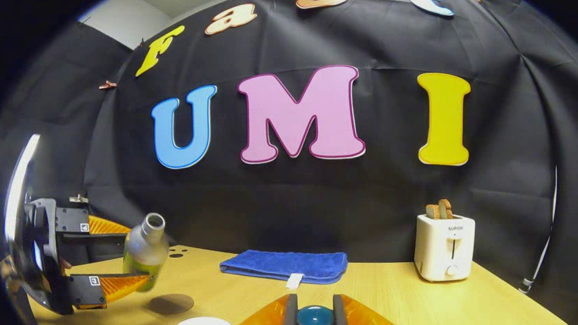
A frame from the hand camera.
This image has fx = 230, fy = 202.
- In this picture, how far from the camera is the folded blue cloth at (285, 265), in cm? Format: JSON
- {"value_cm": 58.0}
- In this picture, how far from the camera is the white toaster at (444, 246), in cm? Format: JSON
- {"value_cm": 35.7}
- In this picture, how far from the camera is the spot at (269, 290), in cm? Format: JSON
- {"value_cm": 44.8}
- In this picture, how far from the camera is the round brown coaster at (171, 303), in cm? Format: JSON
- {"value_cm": 34.2}
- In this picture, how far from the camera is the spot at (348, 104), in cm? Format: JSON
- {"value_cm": 61.2}
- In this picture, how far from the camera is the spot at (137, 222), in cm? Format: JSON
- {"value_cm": 91.3}
